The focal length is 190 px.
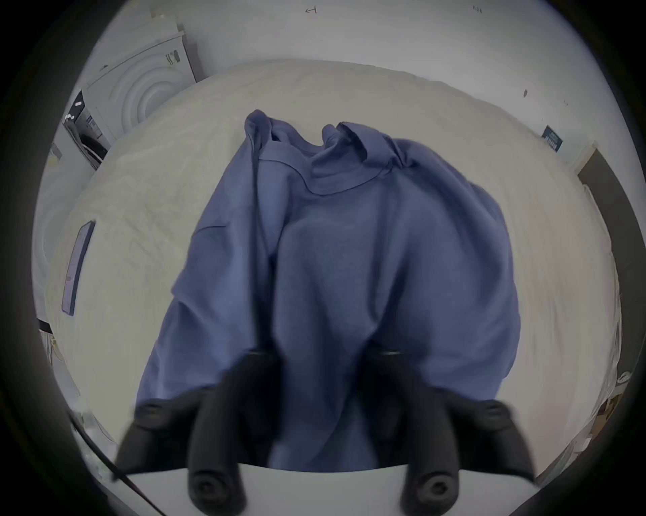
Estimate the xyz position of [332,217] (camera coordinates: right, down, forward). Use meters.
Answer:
(0.007, -0.035, 0.158)

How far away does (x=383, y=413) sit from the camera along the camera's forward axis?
0.257 feet

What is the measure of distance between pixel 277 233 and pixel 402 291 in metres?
0.111

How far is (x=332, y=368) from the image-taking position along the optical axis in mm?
116

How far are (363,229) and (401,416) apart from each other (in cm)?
13.4

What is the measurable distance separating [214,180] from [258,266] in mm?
106

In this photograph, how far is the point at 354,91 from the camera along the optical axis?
0.253m

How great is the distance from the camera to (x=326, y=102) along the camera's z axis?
8.82 inches

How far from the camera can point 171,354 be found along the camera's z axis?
119 mm

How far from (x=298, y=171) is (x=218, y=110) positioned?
25.3cm

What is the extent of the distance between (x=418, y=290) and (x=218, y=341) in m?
0.164

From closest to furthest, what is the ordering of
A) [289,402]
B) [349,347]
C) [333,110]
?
[289,402], [349,347], [333,110]

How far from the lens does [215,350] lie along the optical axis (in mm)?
124

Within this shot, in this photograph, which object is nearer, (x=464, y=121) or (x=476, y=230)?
(x=476, y=230)

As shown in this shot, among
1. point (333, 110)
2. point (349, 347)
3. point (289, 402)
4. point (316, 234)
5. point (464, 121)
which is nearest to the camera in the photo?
point (289, 402)

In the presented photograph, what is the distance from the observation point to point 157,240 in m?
0.136

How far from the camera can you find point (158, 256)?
0.130m

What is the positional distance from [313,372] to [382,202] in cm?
15.3

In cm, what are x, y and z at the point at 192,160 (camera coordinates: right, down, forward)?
(-16.1, -12.1, 17.8)

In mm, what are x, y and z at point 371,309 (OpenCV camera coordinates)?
(35, 37, 134)

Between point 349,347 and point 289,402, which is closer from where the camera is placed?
point 289,402

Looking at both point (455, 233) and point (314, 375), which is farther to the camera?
point (455, 233)

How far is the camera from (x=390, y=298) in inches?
5.63
